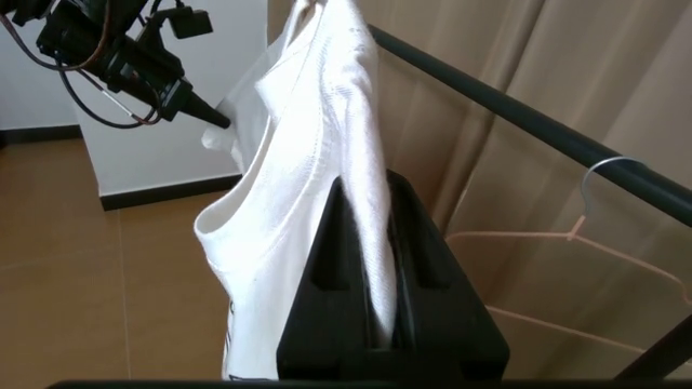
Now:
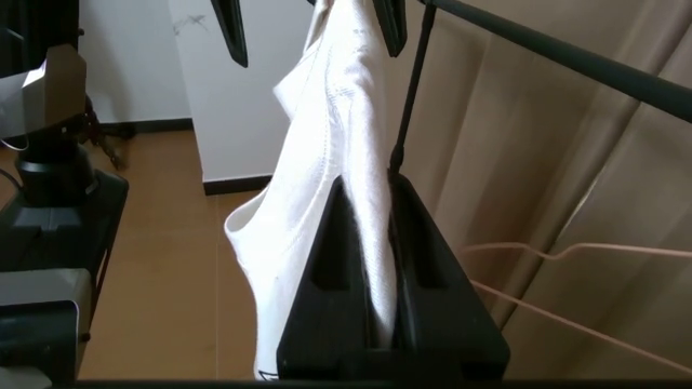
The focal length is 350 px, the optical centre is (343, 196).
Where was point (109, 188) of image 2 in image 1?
out of view
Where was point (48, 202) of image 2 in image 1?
out of view
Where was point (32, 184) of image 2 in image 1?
out of view
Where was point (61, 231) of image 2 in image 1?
out of view
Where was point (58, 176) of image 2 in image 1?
out of view
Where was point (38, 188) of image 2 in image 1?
out of view
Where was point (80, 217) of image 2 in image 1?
out of view
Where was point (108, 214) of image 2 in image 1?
out of view
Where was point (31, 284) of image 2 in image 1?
out of view
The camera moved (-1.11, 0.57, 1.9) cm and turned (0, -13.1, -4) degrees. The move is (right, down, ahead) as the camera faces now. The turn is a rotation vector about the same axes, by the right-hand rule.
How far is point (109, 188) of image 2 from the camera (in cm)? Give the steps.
Same point in image 1: out of view, so can't triangulate
Estimated depth ≈ 52.7 cm
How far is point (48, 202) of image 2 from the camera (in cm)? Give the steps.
Same point in image 1: out of view, so can't triangulate
Estimated depth ≈ 46.8 cm
